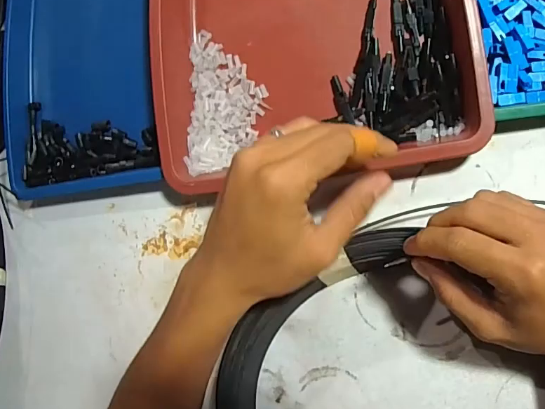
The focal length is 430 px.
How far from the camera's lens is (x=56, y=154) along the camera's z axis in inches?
16.90

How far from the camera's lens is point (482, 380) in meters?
0.273

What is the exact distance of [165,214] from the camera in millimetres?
393

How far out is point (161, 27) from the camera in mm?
340

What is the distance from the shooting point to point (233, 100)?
37.5 cm

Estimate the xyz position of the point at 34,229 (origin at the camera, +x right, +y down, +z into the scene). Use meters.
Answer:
(-0.281, 0.036, 0.448)

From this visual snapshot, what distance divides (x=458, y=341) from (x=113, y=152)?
0.356 meters

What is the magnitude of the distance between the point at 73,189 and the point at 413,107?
340 mm

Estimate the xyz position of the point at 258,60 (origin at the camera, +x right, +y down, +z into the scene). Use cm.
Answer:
(-1.6, -12.6, 36.9)

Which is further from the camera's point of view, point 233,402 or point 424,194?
point 424,194

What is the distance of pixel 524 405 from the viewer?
25.5 centimetres

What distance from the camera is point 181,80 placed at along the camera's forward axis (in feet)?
1.194

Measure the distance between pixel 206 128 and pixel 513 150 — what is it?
265mm

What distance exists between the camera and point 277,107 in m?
0.372

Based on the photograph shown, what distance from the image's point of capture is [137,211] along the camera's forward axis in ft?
1.325

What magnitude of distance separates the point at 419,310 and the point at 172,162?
8.91 inches

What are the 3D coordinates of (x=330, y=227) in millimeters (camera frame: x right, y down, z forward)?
(32, 13, 241)

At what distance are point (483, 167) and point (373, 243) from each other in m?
0.120

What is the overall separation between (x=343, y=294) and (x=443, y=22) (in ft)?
0.779
